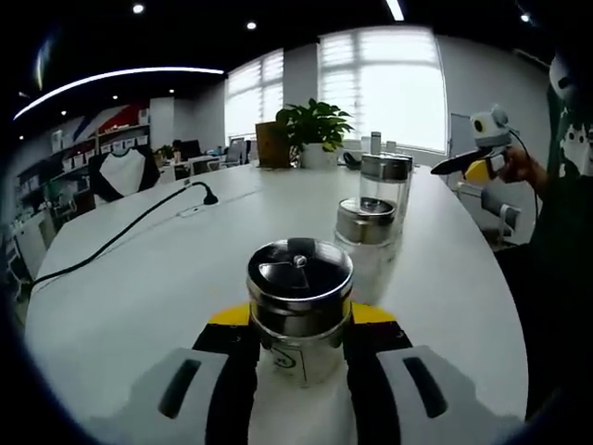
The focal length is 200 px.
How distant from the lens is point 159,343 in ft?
0.334

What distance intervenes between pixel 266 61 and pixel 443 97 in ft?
9.599

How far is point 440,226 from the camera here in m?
0.302

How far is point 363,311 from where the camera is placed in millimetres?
91

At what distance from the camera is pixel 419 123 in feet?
5.947

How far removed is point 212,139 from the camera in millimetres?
4032

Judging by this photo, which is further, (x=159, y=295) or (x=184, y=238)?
(x=184, y=238)

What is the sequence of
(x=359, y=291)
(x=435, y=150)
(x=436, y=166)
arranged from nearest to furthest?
(x=359, y=291) → (x=436, y=166) → (x=435, y=150)

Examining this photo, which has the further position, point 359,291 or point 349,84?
point 349,84

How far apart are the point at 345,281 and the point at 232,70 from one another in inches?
180.23

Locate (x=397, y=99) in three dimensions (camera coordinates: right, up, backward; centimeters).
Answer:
(115.4, 146.7, -183.0)

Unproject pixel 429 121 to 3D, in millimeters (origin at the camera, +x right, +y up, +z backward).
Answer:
(1497, 1165, -1731)

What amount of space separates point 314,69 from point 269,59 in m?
1.097

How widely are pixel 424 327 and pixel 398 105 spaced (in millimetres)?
2520

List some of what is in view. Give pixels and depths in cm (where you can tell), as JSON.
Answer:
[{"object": "gooseneck stand", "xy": [210, 198], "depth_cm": 42.4}, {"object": "glass seasoning bottle", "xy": [299, 311]}, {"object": "white table", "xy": [157, 277], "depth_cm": 17.8}]

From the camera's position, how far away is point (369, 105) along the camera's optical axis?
81.01 inches

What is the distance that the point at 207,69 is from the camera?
2532 mm

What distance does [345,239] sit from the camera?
0.440 feet
